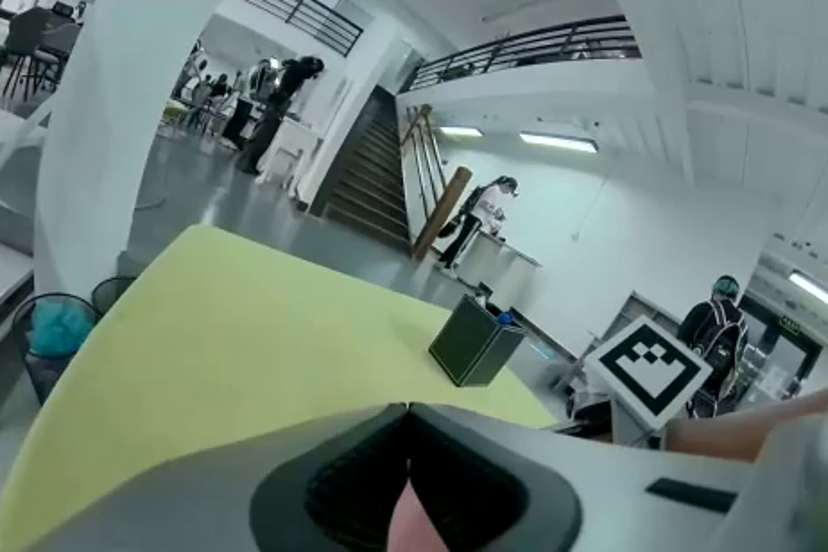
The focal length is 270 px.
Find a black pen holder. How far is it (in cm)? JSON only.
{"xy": [474, 339], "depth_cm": 38.8}
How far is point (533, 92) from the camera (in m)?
2.677
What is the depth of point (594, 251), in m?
2.849
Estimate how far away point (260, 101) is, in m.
2.636
